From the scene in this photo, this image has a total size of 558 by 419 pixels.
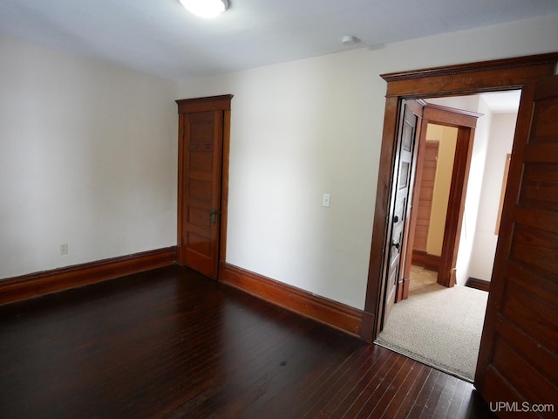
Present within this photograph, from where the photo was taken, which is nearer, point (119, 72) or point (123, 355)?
point (123, 355)

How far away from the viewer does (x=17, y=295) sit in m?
2.93

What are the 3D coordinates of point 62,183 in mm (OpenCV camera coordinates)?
(-2245, -266, 3135)

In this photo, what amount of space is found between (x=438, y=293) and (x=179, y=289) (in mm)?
3107

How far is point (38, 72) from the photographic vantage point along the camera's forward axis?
2.87 meters

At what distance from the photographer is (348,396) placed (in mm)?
1951

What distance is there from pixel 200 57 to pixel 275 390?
9.54 ft

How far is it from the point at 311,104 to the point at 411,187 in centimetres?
142

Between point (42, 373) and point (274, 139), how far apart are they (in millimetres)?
2597

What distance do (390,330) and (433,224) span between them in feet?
8.61

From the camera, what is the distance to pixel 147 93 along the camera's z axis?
12.2ft

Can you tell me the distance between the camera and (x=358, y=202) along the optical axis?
257cm

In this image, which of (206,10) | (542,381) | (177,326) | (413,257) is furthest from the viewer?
(413,257)

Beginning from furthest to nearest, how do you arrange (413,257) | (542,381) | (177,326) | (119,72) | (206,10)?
1. (413,257)
2. (119,72)
3. (177,326)
4. (206,10)
5. (542,381)

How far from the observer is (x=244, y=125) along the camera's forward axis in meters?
3.32

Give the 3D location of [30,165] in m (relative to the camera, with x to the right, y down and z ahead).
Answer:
(-2.39, -0.42, 2.91)

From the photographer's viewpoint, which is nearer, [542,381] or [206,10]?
[542,381]

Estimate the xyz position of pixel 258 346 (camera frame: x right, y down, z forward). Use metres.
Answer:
(-0.17, 1.10, 2.45)

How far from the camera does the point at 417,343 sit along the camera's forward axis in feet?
8.54

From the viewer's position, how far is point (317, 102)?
274 centimetres

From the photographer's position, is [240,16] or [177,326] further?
[177,326]

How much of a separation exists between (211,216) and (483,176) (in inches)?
167

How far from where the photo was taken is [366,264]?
2.57 meters
